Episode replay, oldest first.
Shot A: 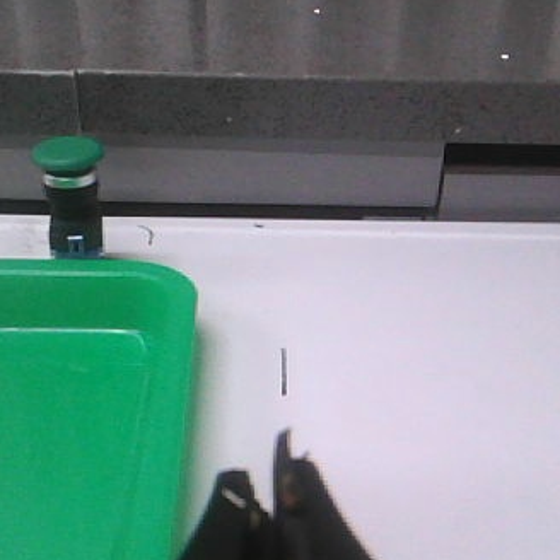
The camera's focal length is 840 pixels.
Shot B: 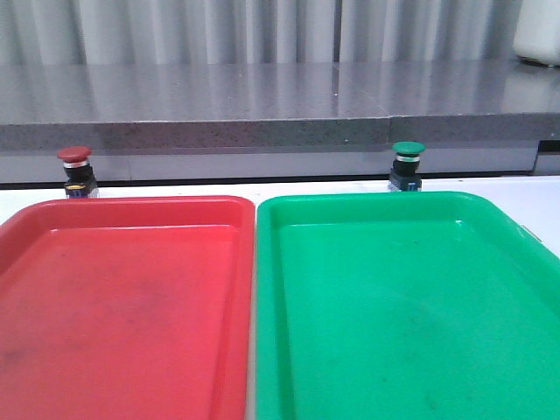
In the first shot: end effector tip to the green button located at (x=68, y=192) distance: 35 cm
